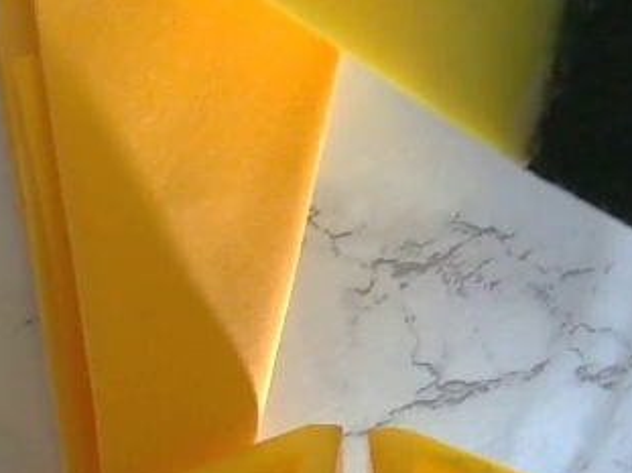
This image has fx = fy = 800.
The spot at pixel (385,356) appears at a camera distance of 108 millimeters.
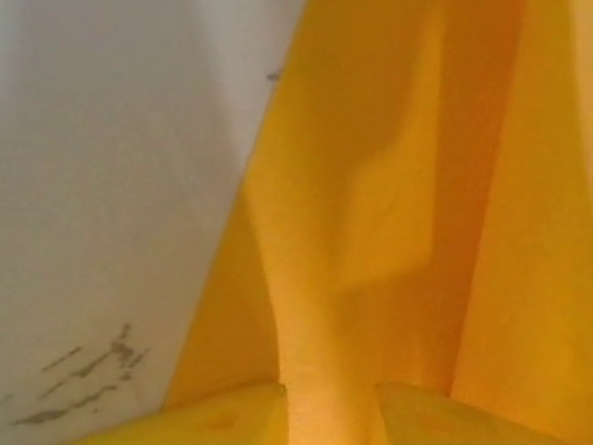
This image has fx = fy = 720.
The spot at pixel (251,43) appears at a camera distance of 66 millimeters.
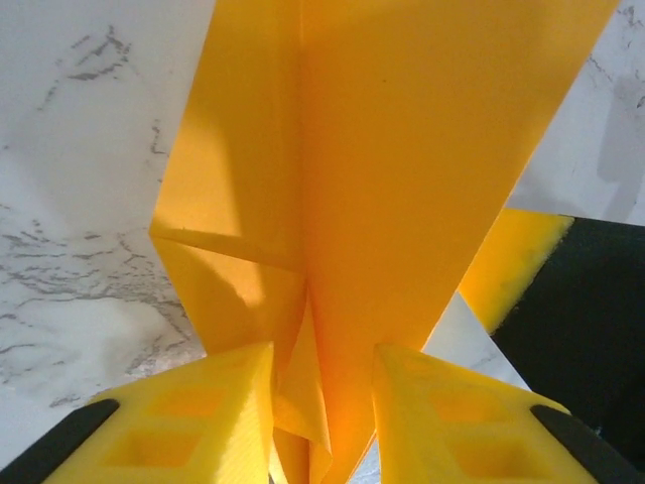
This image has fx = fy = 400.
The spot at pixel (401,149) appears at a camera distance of 80 millimeters.
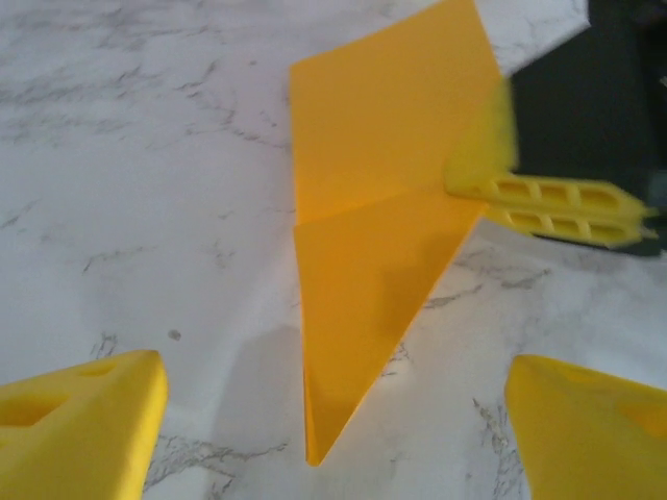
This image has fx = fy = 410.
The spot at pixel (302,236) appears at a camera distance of 176 millimeters.
